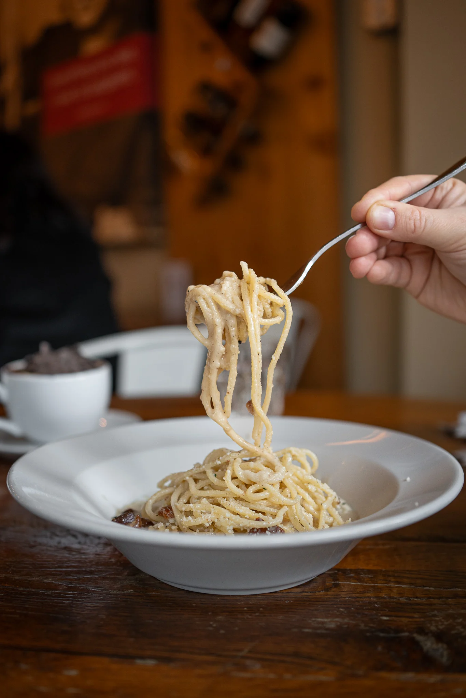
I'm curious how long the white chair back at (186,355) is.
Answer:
0.39 meters
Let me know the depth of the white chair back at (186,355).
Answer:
1.63 meters
